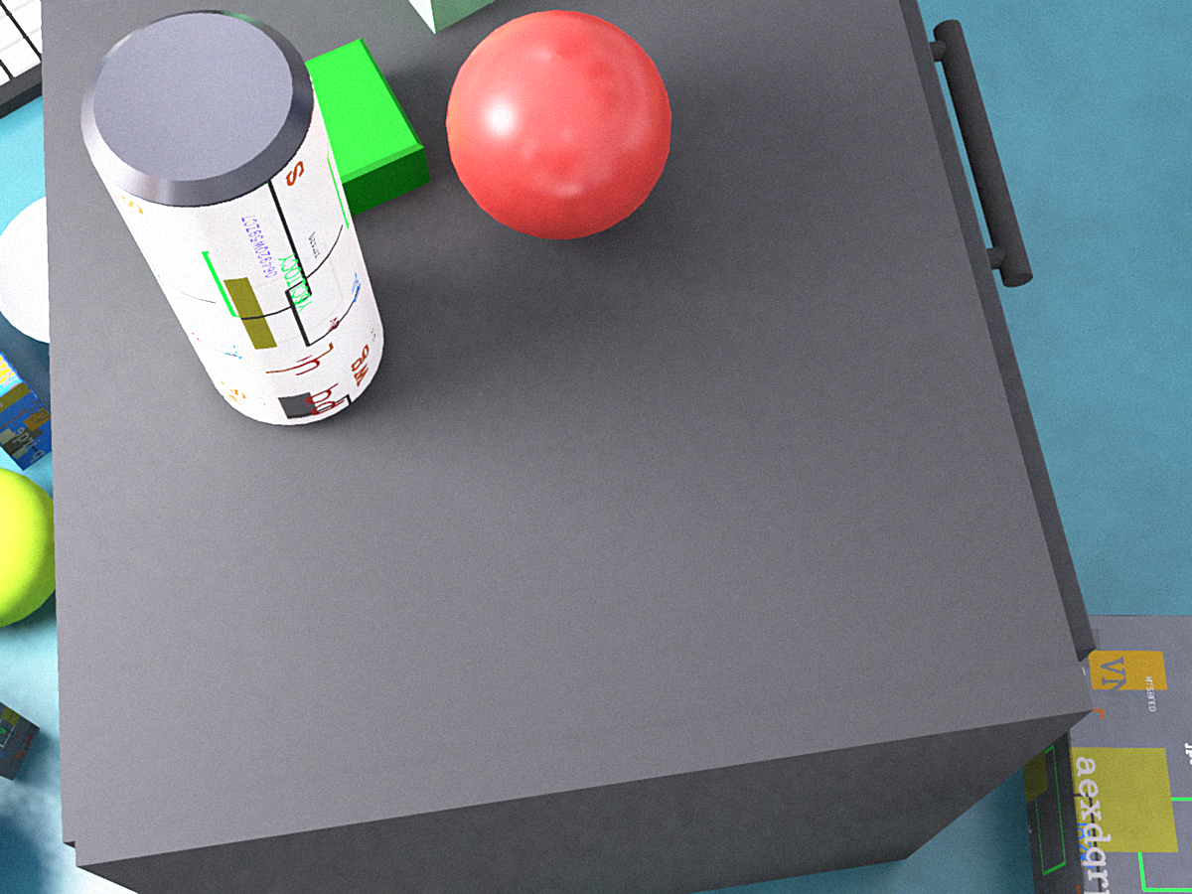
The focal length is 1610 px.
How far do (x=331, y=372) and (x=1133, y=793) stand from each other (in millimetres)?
393

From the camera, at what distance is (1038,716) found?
0.444m

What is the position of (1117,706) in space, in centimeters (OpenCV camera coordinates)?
(21.8, 10.8, 67.0)

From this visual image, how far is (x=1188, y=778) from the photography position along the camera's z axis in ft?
2.160

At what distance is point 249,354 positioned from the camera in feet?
1.405

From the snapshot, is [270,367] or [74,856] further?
[74,856]

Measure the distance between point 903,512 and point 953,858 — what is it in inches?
12.34

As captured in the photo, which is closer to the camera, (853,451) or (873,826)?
(853,451)

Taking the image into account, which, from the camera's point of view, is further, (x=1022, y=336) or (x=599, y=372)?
(x=1022, y=336)

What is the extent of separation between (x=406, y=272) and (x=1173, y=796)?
387 mm

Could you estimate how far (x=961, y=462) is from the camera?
473 millimetres

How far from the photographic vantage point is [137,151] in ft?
1.174

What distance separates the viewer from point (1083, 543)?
0.779m

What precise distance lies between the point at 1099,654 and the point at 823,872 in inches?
6.19

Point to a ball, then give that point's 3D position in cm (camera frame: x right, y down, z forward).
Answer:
(558, 124), at (-1.0, -8.9, 44.5)

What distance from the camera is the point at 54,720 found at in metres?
0.749

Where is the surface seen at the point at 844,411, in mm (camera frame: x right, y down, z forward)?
(74, -11, 479)

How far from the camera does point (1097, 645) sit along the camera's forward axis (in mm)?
679
